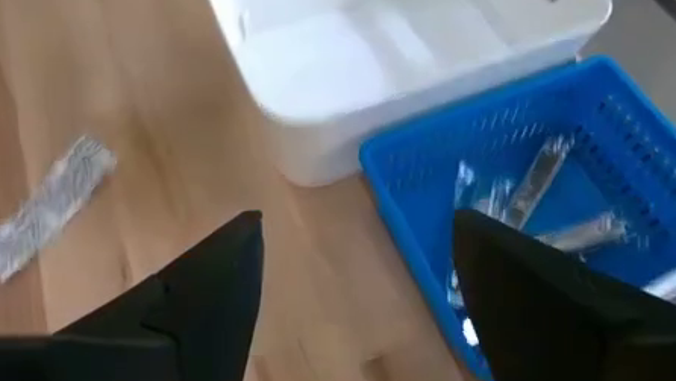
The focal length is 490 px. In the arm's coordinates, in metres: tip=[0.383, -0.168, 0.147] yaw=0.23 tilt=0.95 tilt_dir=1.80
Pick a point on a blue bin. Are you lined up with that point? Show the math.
Blue bin: pixel (644, 158)
Spot straight below the gripper: (340, 359)
Gap right in the picture ~ 0.160 m
Gap up in the picture ~ 0.090 m
Picture right, in the arm's axes = (cos(yaw), sin(yaw)) = (cos(0.23), sin(0.23)) = (0.974, 0.228)
Picture up, in the arm's axes = (-sin(yaw), cos(yaw)) = (-0.228, 0.974)
Move = gap right * picture right + gap up * picture up = 0.160 * (0.974, 0.228) + 0.090 * (-0.228, 0.974) = (0.135, 0.124) m
Target = tip + move = (0.383, -0.168) + (0.135, 0.124) = (0.518, -0.044) m
Distance to move = sqrt(0.135**2 + 0.124**2) = 0.183 m
Lined up (within 0.02 m)? 0.183 >= 0.02, so no
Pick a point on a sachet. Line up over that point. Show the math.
Sachet: pixel (44, 207)
Spot straight below the gripper: (340, 359)
Gap right in the picture ~ -0.164 m
Gap up in the picture ~ 0.076 m
Picture right, in the arm's axes = (cos(yaw), sin(yaw)) = (cos(0.23), sin(0.23)) = (0.974, 0.228)
Picture up, in the arm's axes = (-sin(yaw), cos(yaw)) = (-0.228, 0.974)
Move = gap right * picture right + gap up * picture up = -0.164 * (0.974, 0.228) + 0.076 * (-0.228, 0.974) = (-0.177, 0.037) m
Target = tip + move = (0.383, -0.168) + (-0.177, 0.037) = (0.206, -0.131) m
Distance to move = sqrt((-0.177)**2 + 0.037**2) = 0.181 m
Lined up to begin with (within 0.02 m)? 0.181 >= 0.02, so no
